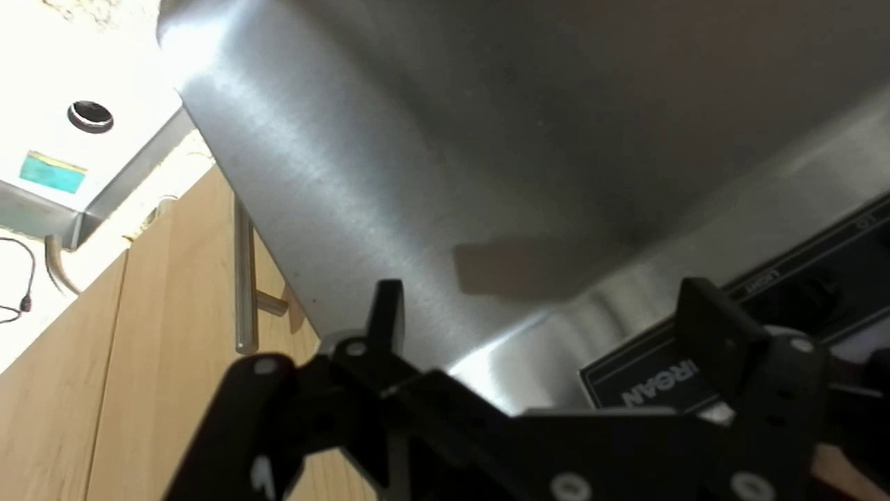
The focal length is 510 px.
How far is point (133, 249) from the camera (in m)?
0.50
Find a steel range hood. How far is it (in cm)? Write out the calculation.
Location: (539, 157)
Edges: (245, 206), (862, 206)
Size in pixels = 862 - 245 = 617 px
Actual size ~ 19.6 cm
Distance from the camera = focal length * actual size / size in pixels = 510 * 19.6 / 617 = 16.2 cm
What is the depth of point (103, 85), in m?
1.08
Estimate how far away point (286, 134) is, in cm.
15.9
